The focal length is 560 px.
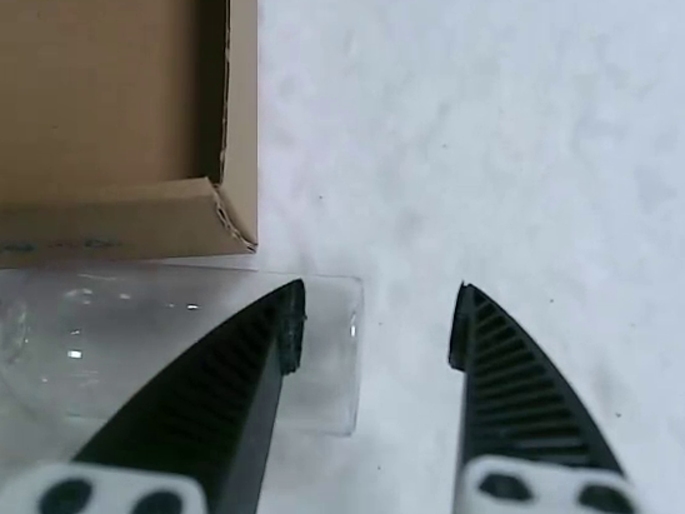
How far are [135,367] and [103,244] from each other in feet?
0.13

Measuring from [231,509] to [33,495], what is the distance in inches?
1.03

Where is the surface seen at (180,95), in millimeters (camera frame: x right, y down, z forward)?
(-57, -57, 200)

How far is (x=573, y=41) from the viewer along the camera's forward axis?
0.655ft

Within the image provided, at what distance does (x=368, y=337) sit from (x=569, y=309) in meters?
0.06

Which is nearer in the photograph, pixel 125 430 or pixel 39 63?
pixel 125 430

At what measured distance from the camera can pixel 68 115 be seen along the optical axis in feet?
0.66

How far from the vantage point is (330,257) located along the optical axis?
0.592 feet

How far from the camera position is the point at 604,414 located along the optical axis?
0.534 feet

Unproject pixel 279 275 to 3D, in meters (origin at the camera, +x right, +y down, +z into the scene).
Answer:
(-0.020, 0.006, 0.179)

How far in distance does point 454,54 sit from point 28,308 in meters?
0.17

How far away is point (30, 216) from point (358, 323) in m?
0.09

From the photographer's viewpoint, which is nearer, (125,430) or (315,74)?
(125,430)

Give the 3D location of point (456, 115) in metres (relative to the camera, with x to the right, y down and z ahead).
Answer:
(0.040, -0.049, 0.193)

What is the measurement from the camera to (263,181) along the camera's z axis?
0.622ft

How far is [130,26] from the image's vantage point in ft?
0.69

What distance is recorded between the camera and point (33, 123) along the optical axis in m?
0.20

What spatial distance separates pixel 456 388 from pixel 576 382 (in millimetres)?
35

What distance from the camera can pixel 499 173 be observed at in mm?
186

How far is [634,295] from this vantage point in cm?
17.2

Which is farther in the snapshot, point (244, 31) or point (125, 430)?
point (244, 31)
